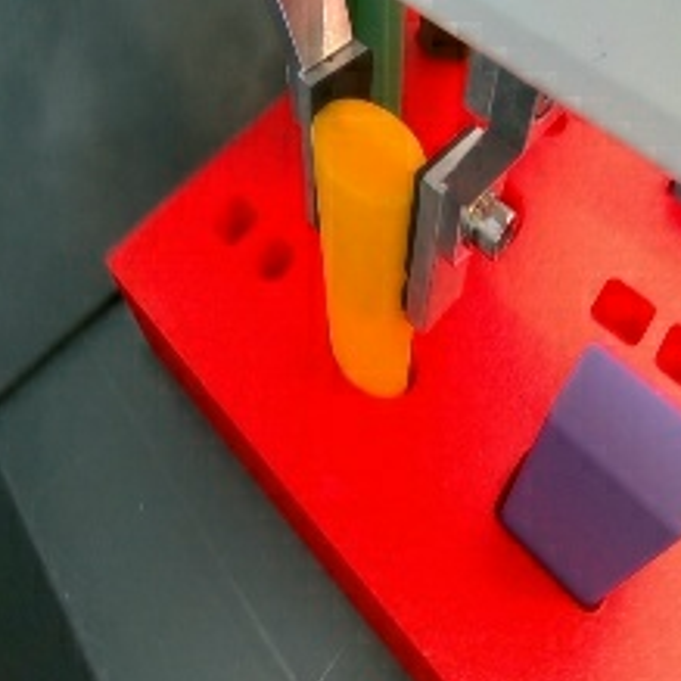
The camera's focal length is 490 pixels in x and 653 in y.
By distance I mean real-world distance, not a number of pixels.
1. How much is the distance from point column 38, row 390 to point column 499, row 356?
around 8.7 inches
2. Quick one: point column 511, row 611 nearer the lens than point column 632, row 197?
yes
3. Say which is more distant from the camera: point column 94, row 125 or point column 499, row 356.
point column 94, row 125
